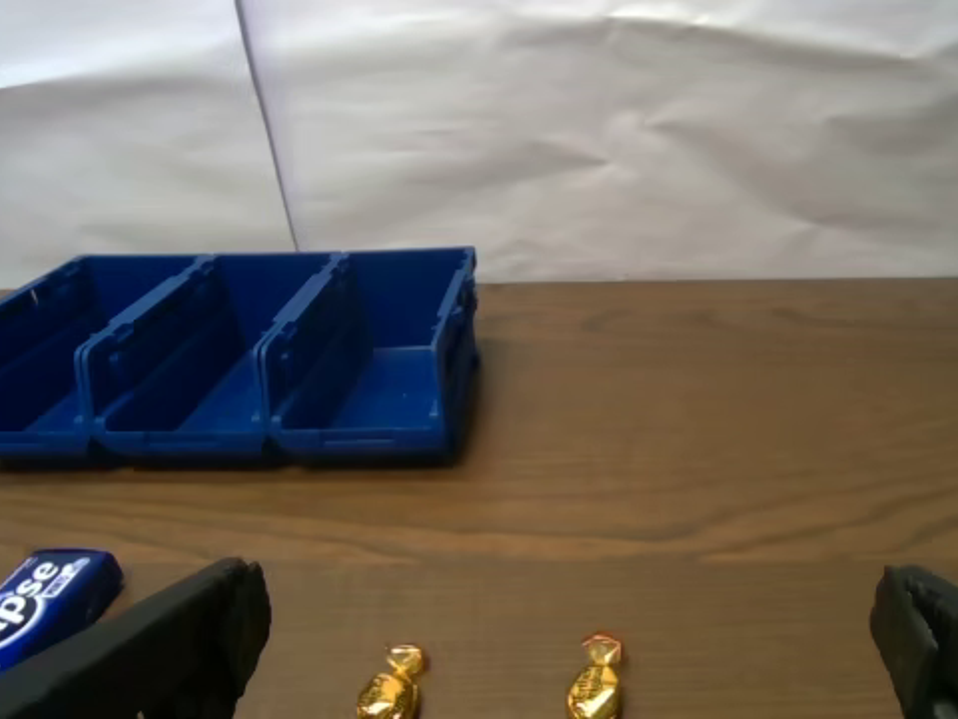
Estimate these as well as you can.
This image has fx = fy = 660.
Which way, right or left in the camera's view, would the blue pack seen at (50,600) move if kicked on the side turned toward the gold candy seen at (384,688)? Return JSON.
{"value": "left"}
Does the right half of the photo contain less or more of the blue tray seen at (174,356) than the left half? Return JSON.
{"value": "less"}
To stack the gold candy seen at (384,688) on top of the blue pack, which way across the picture must the gold candy seen at (384,688) be moved, left or right? Return JSON.
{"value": "left"}
